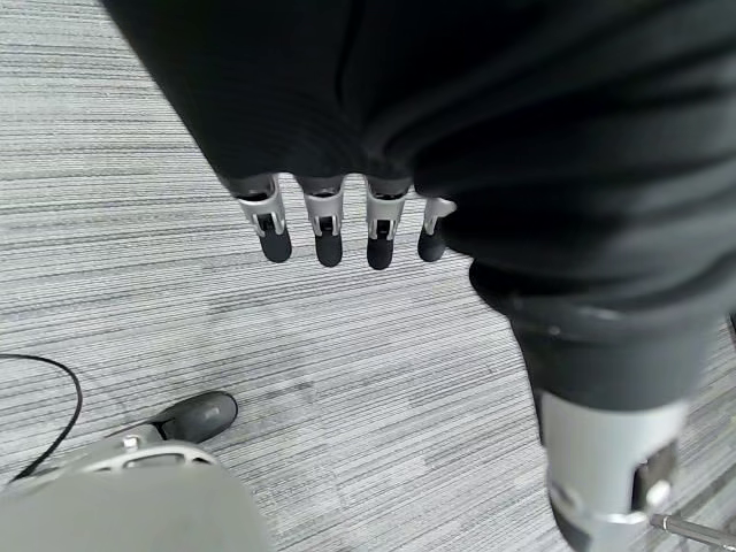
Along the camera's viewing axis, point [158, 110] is 0.612 m out.
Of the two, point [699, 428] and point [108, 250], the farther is point [699, 428].
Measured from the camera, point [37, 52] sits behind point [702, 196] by 0.501 m.
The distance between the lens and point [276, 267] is 0.638 m.
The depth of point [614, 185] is 0.053 m.
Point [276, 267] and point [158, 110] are 0.328 m apart.
